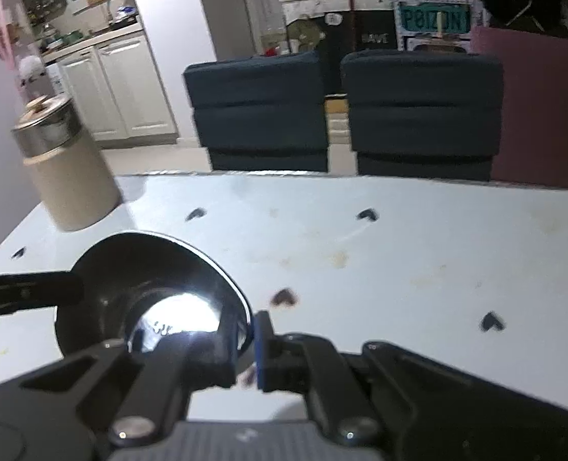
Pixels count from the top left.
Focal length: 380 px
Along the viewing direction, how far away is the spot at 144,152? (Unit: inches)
99.2 inches, roughly.
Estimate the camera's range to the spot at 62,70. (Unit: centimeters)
I'd estimate 228.3 centimeters.
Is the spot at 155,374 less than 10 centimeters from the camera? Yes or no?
yes
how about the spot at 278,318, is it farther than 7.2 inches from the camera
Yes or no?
yes
